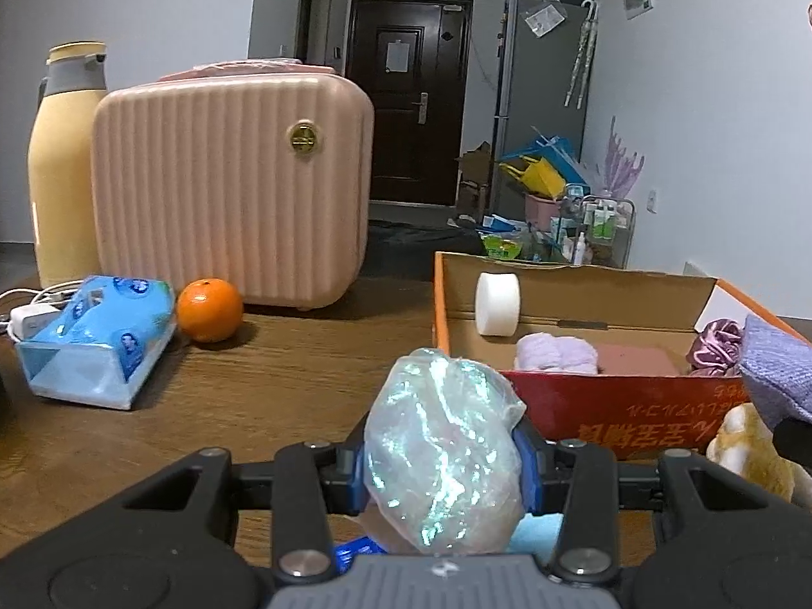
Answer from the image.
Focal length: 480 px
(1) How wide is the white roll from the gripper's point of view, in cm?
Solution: 4.5 cm
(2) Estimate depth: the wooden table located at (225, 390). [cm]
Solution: 34.6 cm
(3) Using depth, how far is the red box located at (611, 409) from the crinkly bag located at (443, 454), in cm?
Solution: 20.2 cm
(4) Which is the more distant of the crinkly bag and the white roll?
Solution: the white roll
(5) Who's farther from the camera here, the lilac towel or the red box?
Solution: the lilac towel
